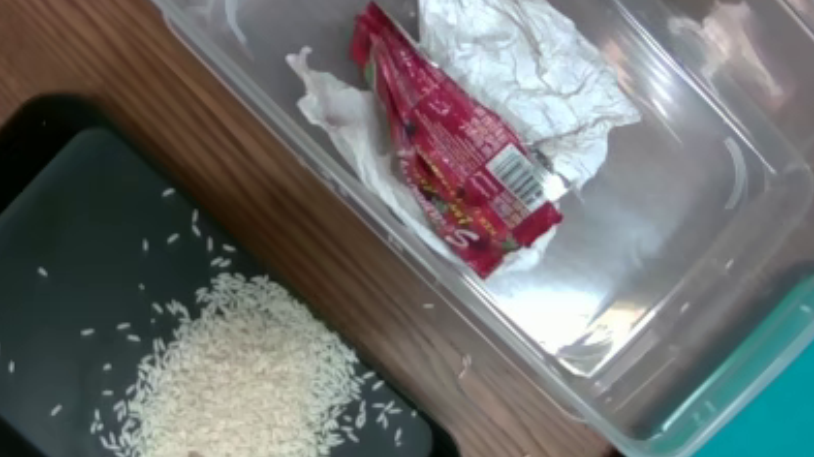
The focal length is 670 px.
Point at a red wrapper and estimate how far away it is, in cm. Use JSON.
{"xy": [472, 172], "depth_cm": 31.5}
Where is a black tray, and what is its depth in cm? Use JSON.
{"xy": [17, 267], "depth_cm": 34.0}
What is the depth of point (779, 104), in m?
0.344
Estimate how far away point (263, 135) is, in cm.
34.7
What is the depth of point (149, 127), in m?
0.342
